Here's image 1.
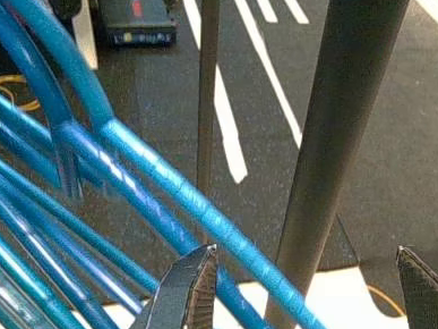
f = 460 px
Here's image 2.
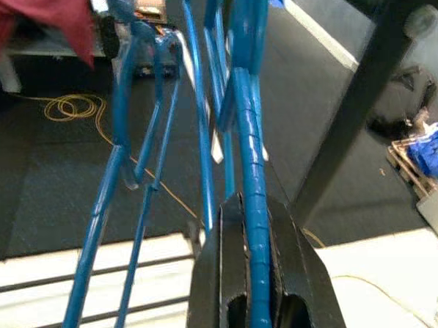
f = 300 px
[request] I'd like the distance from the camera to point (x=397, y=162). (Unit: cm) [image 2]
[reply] I'd estimate 130.5 cm.
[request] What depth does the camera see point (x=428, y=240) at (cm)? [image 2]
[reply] The camera is 110.1 cm from point (x=428, y=240).
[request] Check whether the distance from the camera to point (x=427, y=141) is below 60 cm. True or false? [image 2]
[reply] False.
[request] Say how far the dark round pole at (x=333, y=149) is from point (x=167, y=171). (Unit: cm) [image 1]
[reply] Around 4.8 cm, point to point.
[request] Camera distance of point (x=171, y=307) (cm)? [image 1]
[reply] Looks like 8.3 cm.
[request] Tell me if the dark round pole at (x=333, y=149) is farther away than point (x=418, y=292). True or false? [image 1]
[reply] True.
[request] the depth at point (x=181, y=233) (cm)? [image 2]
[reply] Roughly 91.3 cm from the viewpoint.
